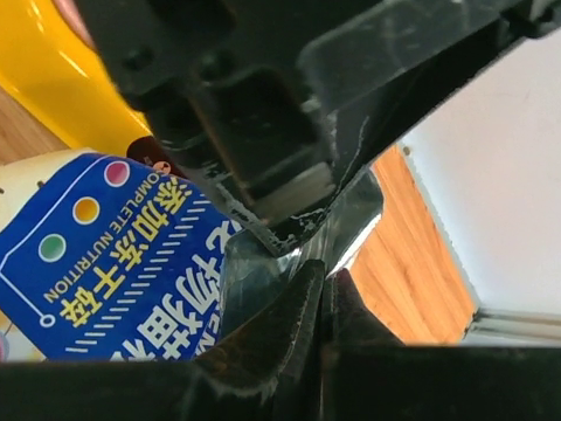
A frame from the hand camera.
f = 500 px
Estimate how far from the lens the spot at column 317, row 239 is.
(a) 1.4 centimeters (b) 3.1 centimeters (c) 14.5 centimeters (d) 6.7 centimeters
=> c
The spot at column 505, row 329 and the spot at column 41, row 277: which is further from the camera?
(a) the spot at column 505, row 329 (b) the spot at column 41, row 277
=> a
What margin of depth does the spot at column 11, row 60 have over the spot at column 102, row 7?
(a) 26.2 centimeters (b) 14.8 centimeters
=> a
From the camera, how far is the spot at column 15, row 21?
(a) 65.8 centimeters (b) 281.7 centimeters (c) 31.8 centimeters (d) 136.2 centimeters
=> c
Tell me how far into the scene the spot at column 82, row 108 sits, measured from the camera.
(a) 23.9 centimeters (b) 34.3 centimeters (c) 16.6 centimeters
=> b
